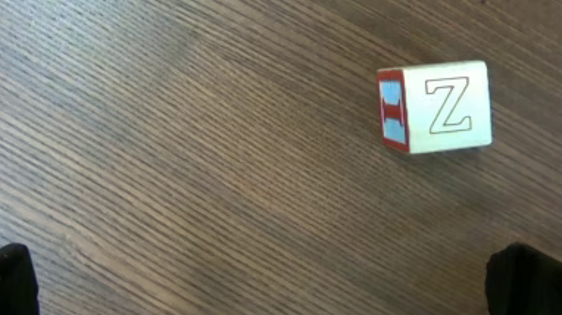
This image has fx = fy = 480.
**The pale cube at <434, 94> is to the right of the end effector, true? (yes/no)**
Yes.

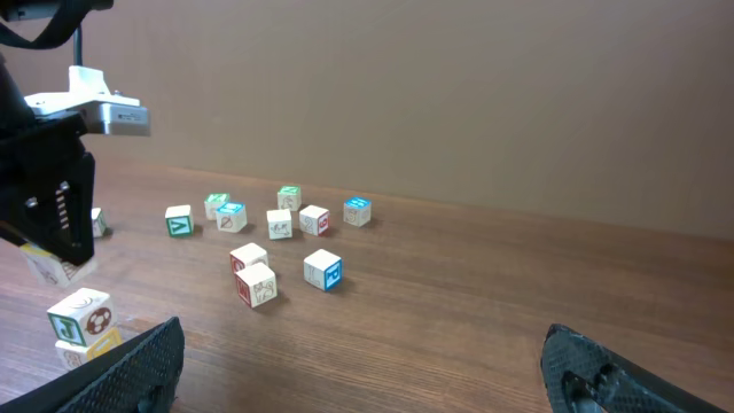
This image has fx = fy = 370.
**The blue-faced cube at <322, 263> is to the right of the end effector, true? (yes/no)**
No.

